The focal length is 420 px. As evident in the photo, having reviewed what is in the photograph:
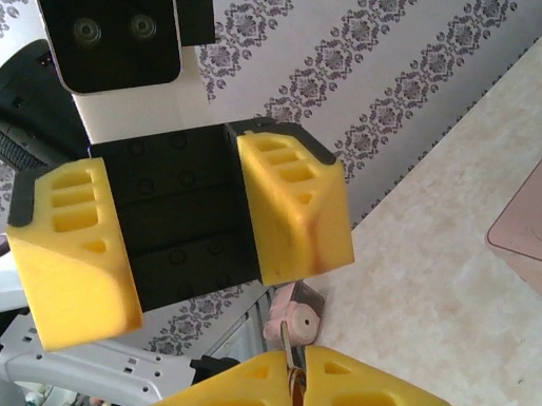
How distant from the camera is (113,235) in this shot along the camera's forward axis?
0.101 meters

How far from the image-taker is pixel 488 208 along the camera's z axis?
19.02 inches

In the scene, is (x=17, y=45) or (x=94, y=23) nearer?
(x=94, y=23)

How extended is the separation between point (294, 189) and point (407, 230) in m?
0.497

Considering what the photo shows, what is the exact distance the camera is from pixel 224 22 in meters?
0.626

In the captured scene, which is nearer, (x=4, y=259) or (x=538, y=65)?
(x=4, y=259)

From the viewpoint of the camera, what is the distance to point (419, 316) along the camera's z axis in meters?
0.460

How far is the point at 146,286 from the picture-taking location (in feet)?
0.544

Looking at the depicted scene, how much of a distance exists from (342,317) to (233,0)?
0.484 m

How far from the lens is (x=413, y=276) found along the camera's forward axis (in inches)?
19.99

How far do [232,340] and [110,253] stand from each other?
2.340 feet

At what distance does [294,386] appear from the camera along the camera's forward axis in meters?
0.073

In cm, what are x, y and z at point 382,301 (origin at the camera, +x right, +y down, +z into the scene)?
(14.3, 12.6, 52.4)

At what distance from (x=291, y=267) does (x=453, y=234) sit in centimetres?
43.9

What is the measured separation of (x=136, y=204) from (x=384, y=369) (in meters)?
0.385

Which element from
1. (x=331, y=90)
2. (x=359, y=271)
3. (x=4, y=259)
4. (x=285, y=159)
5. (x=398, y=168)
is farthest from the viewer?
(x=398, y=168)

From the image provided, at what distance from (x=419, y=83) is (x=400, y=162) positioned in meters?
0.137

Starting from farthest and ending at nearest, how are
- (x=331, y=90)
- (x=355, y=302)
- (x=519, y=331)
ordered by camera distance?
(x=331, y=90) → (x=355, y=302) → (x=519, y=331)

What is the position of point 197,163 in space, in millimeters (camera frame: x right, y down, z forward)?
(-29, -15, 165)

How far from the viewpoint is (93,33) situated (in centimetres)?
14.3

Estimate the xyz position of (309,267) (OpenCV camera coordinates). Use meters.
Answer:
(0.010, 0.017, 0.106)

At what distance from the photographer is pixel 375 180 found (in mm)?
741

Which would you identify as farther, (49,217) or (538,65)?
(538,65)
